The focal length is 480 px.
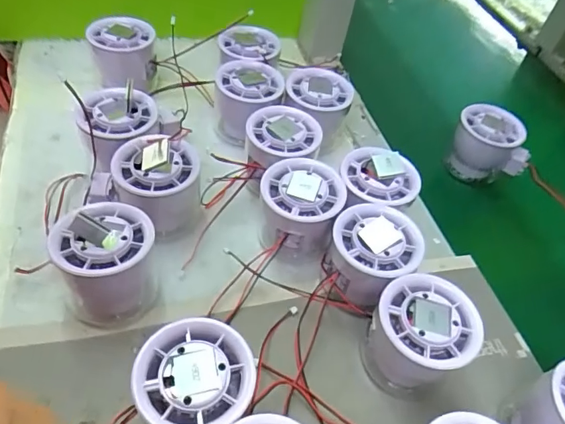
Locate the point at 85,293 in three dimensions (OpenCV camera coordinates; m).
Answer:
(-0.121, 0.050, 0.291)

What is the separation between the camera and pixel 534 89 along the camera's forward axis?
2.163 ft

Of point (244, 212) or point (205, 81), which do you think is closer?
point (244, 212)

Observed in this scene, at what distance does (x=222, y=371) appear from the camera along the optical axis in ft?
0.76

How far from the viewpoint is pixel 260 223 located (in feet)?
1.20

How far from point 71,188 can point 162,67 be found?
15.5 cm

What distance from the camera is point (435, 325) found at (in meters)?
0.27

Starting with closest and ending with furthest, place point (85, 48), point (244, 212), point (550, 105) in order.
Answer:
1. point (244, 212)
2. point (85, 48)
3. point (550, 105)

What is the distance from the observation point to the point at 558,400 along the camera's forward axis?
0.25m

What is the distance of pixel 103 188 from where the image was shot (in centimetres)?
34.1

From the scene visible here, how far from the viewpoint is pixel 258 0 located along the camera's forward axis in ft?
1.28

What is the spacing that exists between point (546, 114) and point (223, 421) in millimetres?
642

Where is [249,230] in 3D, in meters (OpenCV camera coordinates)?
(-0.025, 0.014, 0.363)

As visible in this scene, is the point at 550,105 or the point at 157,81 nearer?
the point at 157,81

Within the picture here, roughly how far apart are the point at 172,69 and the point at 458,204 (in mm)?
312

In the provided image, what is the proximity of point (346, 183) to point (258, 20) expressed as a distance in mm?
212

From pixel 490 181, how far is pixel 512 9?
407 mm

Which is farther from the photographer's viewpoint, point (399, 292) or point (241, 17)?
point (241, 17)

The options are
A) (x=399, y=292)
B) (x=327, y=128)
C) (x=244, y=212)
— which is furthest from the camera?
(x=327, y=128)

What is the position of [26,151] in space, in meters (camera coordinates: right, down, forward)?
(-0.211, -0.050, 0.392)

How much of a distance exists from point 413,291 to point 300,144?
0.14 meters

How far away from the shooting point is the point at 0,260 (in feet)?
1.06

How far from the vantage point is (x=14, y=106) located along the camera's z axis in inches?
16.86
